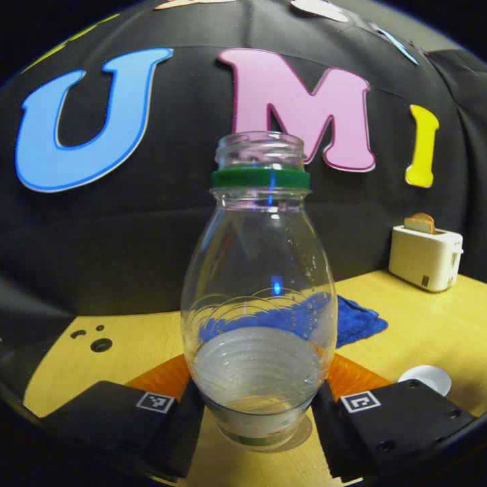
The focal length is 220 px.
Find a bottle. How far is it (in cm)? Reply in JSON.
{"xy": [258, 291], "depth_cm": 6.9}
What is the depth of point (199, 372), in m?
0.073
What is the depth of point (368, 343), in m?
0.259
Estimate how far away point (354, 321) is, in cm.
29.0
